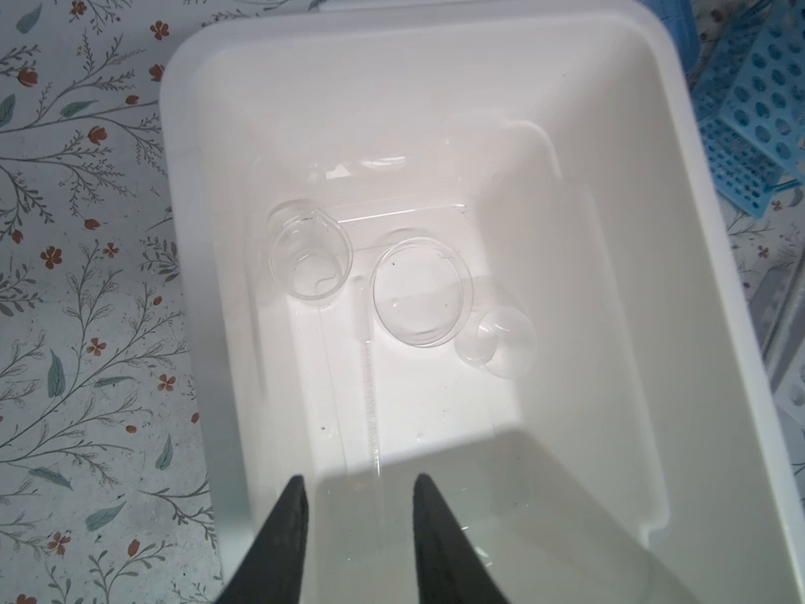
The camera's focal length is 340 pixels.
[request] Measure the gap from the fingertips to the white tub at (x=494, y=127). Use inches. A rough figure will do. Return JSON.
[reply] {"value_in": 9}
